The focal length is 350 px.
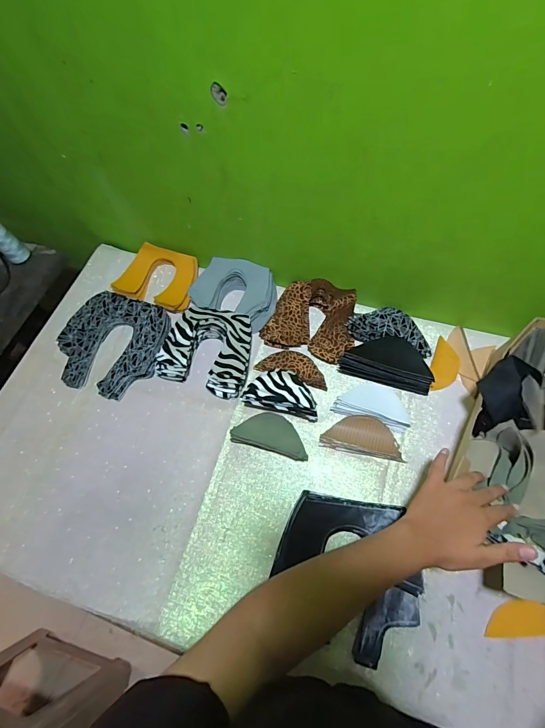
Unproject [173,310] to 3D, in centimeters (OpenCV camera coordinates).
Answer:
(-18.9, -10.3, 67.7)

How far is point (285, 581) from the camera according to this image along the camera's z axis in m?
0.345

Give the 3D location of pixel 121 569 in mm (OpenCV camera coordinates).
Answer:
(-216, 295, 508)

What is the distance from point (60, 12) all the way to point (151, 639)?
74.8 cm

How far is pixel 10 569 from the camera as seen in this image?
0.513m

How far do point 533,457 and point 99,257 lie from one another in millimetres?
830

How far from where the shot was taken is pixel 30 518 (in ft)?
1.812

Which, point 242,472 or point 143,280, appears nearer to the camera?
point 242,472

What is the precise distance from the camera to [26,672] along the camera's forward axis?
1019 mm

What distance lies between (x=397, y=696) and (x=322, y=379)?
0.422 metres

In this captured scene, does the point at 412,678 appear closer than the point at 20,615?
Yes

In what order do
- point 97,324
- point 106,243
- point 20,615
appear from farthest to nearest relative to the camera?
point 20,615 → point 106,243 → point 97,324

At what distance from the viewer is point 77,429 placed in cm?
61.0

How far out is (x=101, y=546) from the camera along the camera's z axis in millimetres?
530

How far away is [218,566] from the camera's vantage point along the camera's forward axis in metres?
0.507

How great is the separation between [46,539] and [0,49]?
66.5 cm

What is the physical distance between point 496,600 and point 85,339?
0.757m

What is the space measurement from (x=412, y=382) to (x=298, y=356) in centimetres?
19.1

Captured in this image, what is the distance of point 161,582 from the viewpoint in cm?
50.0

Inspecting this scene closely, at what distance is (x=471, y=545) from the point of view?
0.378 metres

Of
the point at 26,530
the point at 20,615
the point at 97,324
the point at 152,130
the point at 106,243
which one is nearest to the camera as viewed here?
the point at 152,130

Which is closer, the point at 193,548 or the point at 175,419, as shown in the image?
the point at 193,548

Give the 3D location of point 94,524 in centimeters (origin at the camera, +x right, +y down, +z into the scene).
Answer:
(-27.3, 24.6, 54.2)
